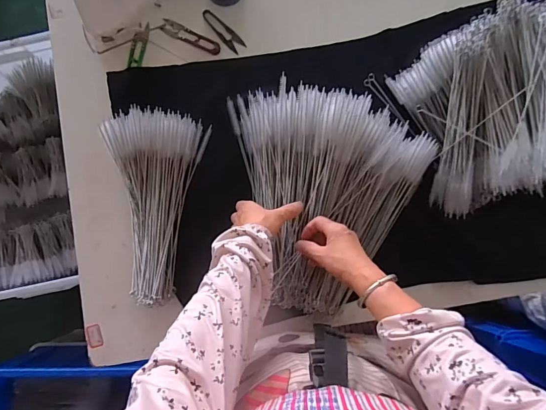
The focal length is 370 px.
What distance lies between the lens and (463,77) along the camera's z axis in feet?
1.922

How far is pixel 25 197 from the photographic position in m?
0.930

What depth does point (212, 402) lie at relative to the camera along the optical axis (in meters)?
0.311

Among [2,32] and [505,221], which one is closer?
[505,221]

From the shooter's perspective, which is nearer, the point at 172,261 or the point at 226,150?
the point at 172,261

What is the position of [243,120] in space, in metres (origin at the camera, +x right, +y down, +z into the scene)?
(-0.050, -0.137, 0.607)

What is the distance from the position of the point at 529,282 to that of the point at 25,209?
112.9 centimetres

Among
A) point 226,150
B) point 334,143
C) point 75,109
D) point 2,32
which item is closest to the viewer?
point 334,143

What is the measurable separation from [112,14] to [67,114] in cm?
18.6

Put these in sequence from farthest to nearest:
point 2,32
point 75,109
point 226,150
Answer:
point 2,32 > point 226,150 > point 75,109

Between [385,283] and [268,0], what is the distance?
0.556 meters

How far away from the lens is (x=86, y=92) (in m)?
0.636

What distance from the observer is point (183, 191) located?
0.618 metres

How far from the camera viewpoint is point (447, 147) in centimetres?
62.1

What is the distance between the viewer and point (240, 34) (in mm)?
679

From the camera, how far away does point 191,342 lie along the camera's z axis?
1.111ft

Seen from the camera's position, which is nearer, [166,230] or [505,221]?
[166,230]

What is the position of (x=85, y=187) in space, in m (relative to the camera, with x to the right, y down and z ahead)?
(-0.326, -0.031, 0.617)

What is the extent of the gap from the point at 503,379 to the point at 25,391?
3.357 ft

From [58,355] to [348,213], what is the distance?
0.914m

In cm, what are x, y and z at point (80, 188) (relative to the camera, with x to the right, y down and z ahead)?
(-33.3, -2.9, 61.4)

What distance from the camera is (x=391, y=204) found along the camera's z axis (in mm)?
610

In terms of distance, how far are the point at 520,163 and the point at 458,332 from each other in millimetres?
299
